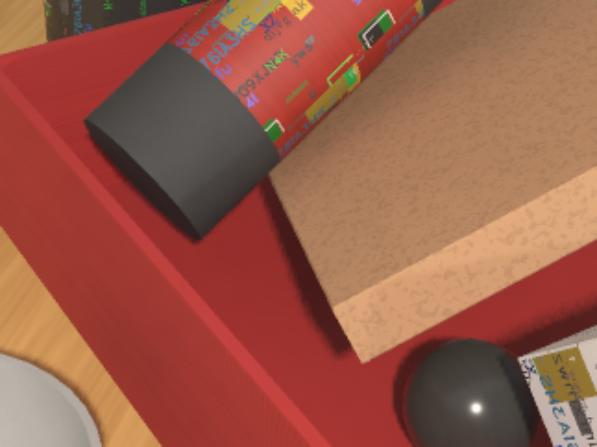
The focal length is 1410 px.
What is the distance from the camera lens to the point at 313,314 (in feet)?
1.727

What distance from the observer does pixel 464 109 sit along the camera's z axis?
1.573 feet

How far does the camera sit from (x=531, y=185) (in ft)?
1.357

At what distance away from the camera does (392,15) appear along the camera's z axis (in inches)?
19.58

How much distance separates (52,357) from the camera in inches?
19.96

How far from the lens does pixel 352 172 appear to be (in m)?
0.479

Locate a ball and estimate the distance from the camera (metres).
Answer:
[470, 407], 0.437 metres

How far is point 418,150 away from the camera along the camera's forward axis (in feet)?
1.540

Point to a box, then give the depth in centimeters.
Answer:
(564, 117), 44.1 centimeters
